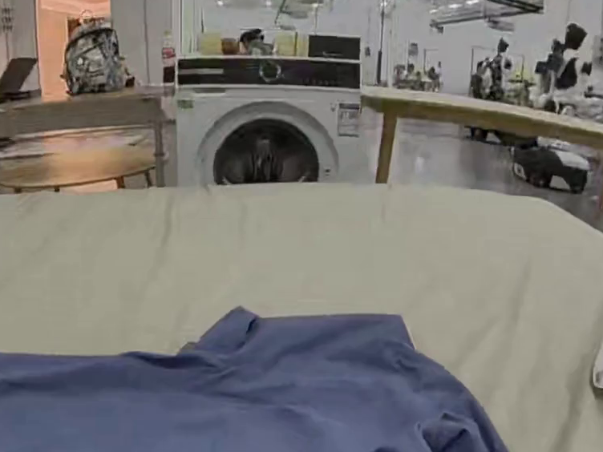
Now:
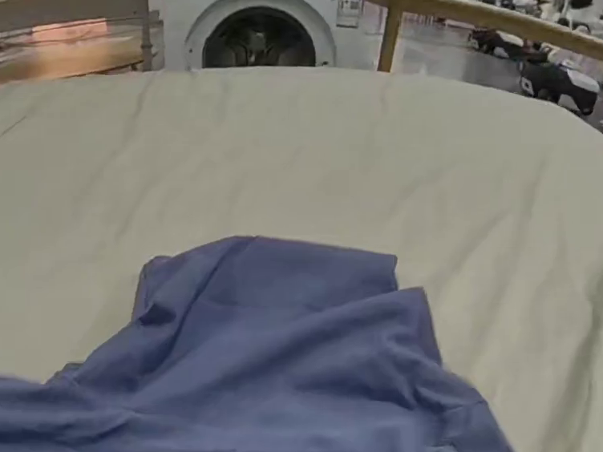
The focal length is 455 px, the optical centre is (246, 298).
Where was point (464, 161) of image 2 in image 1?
[458, 272]
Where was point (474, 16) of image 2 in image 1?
[464, 115]
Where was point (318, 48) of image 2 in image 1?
[321, 156]
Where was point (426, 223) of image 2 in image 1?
[426, 335]
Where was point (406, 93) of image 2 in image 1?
[404, 205]
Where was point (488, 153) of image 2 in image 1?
[480, 262]
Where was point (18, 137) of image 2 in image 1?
[59, 252]
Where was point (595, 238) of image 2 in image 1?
[575, 333]
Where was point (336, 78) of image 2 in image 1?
[341, 194]
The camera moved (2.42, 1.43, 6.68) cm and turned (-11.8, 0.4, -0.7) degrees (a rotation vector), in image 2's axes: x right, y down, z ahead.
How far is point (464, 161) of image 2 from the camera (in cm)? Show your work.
Match in image 1: (458, 272)
Lens distortion: too large to triangulate
Estimated depth ≈ 47.2 cm
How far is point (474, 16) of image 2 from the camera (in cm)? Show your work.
Match in image 1: (464, 115)
Lens distortion: too large to triangulate
Estimated depth ≈ 113.4 cm
